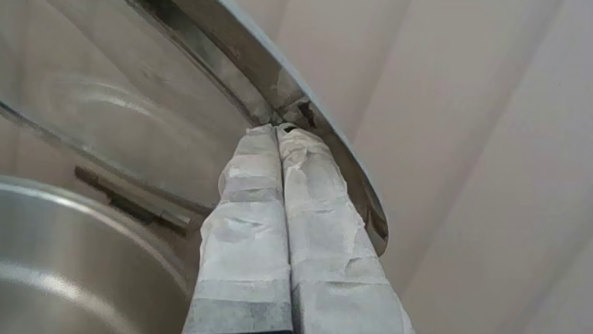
The camera is separated from the spot at pixel (427, 226) by 333 mm.
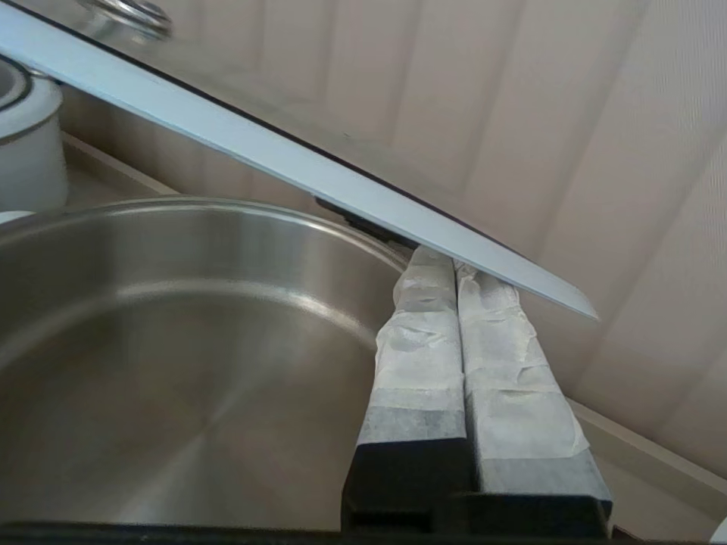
The camera is separated from the spot at pixel (538, 60) by 309 mm.
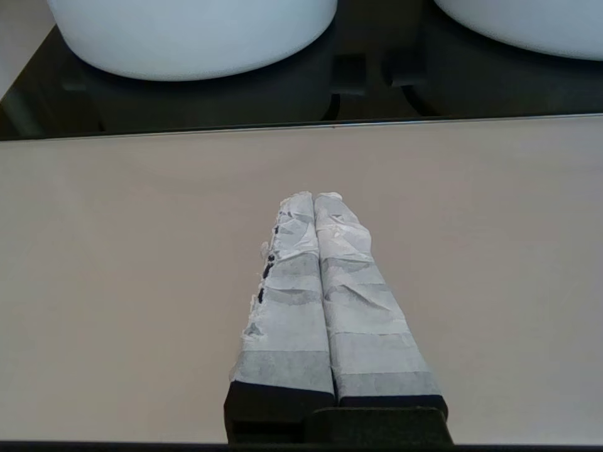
The camera is separated from the spot at pixel (81, 337) by 241 mm.
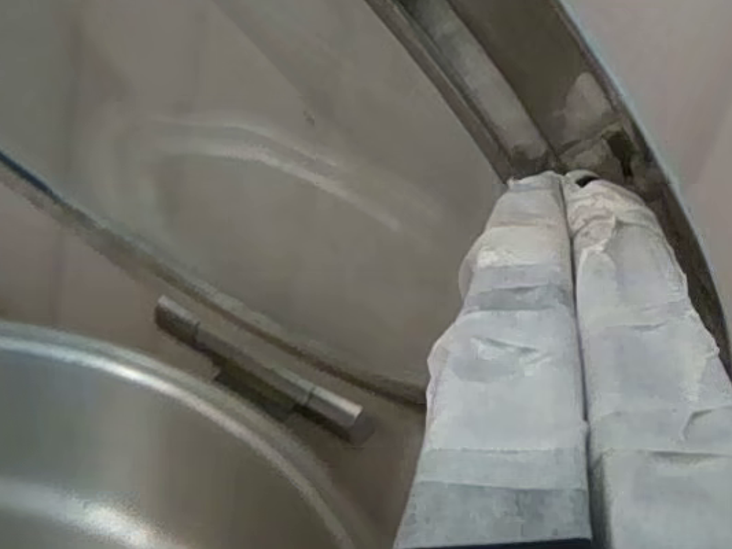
The camera is separated from the spot at pixel (77, 461) by 368 mm.
